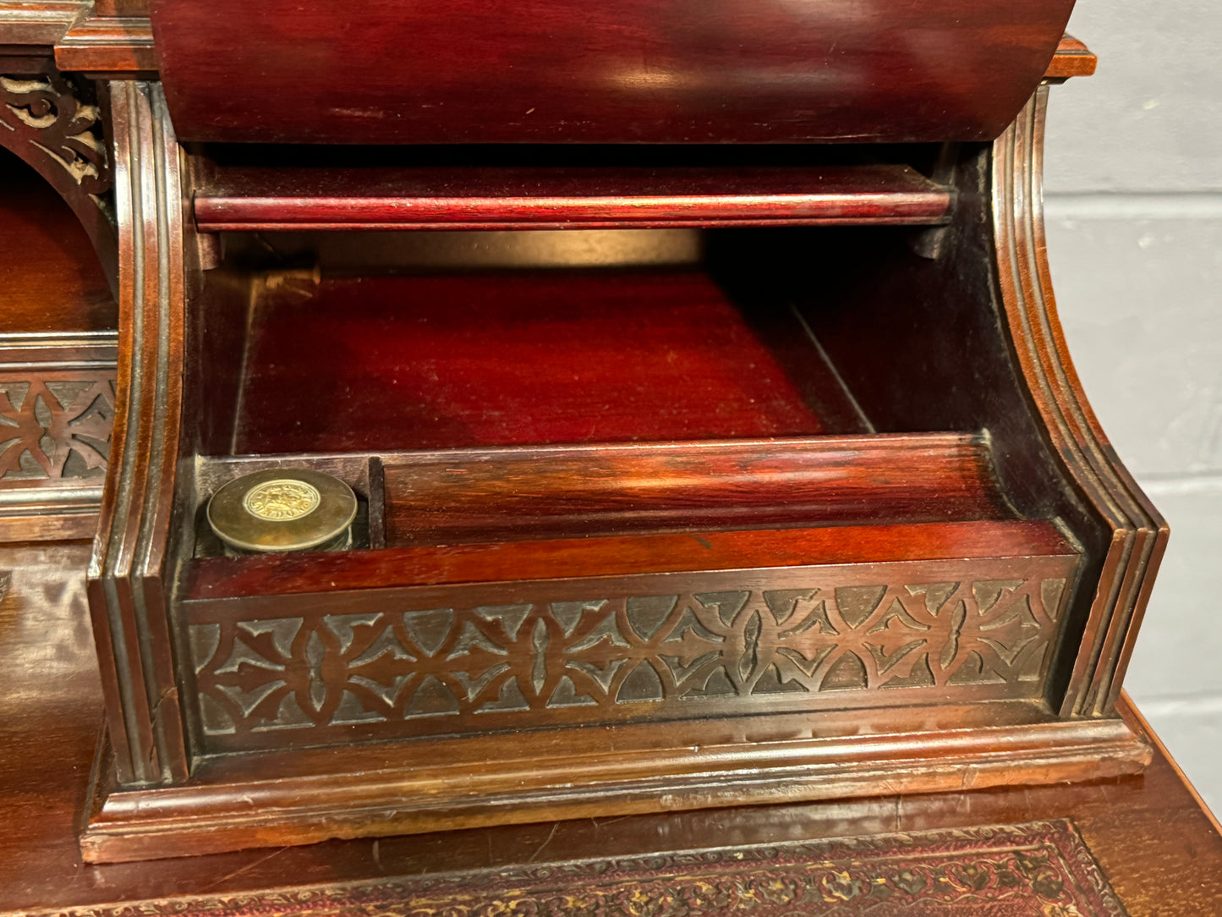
(1) How far apart, point to point, are the round brass disc at pixel (282, 510) and the molded wooden edge at pixel (601, 798), in cm?
Solution: Estimated: 14.1 cm.
(2) So how far away from us is the round brass disc in this picture, in cm?
Solution: About 54.2 cm from the camera.
(3) Figure out the length of the round brass disc. In cm, please.
Solution: Best guess, 4.9 cm.
(4) What's the camera's distance to the molded wooden edge at pixel (601, 798), in cm?
Solution: The molded wooden edge at pixel (601, 798) sits about 53.9 cm away.
